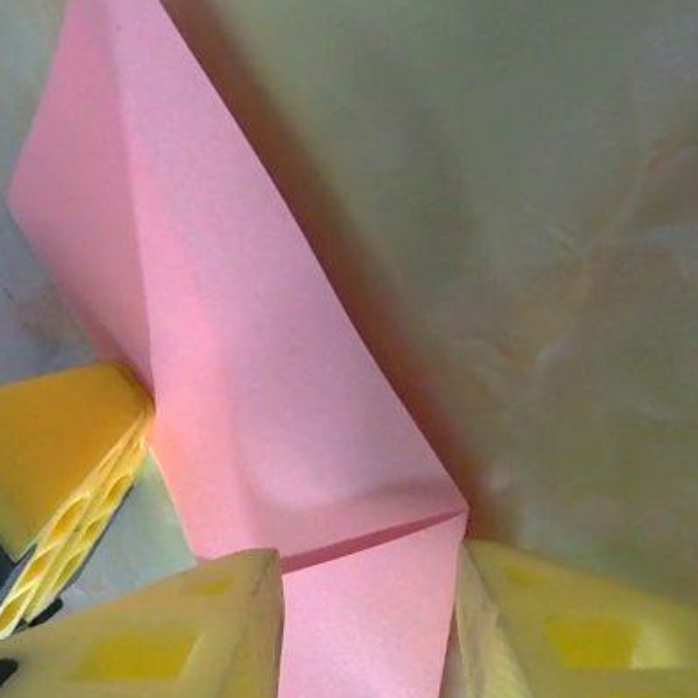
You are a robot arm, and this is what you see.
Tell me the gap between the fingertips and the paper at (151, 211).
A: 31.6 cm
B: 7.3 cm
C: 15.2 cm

B

